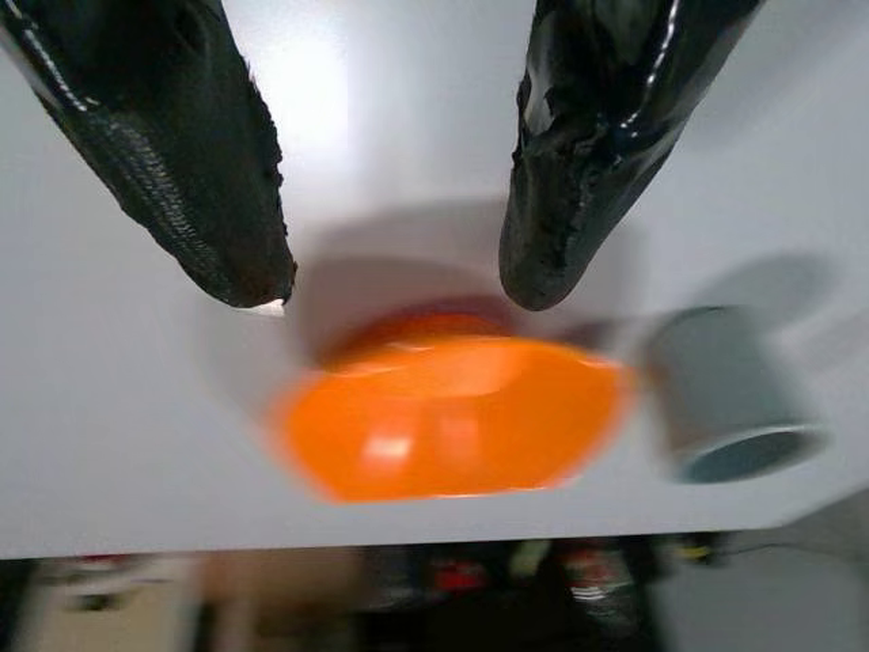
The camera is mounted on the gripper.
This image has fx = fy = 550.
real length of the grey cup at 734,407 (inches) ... 4
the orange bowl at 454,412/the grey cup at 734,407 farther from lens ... orange bowl
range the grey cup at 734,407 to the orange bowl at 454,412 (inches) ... 7
